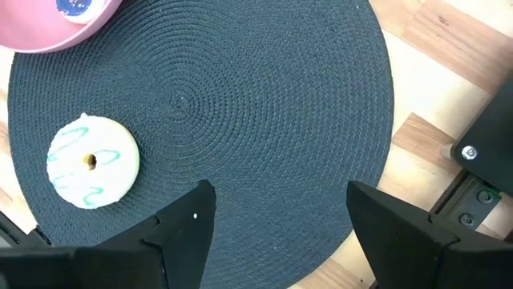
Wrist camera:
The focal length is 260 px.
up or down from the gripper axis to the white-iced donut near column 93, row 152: down
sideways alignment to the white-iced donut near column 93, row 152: 154 mm to the left
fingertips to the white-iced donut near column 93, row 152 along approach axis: 114 mm
